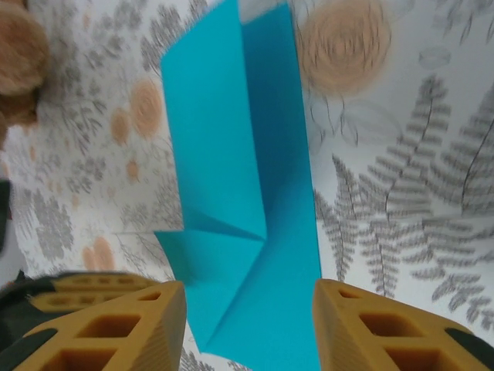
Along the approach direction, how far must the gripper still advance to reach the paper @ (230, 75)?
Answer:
8.4 cm
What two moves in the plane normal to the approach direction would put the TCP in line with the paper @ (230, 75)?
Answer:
left by 0.9 cm; up by 5.5 cm
